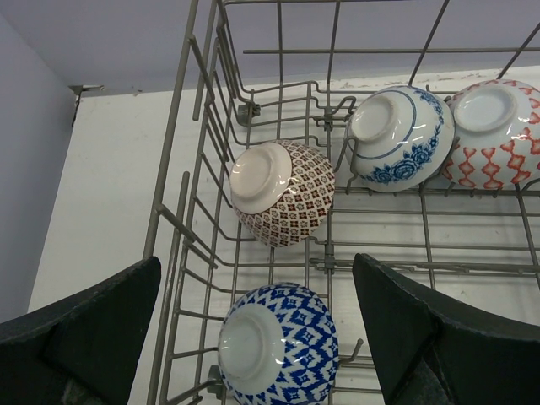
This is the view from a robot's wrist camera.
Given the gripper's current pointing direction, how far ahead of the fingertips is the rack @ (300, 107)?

~31.2 cm.

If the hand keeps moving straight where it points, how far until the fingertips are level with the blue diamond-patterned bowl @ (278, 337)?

~0.6 cm.

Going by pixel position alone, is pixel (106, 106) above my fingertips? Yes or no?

Yes.

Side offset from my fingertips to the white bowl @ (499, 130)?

19.8 cm right.

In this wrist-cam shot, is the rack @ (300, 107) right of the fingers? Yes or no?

Yes.

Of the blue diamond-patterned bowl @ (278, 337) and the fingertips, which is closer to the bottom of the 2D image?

The blue diamond-patterned bowl @ (278, 337).

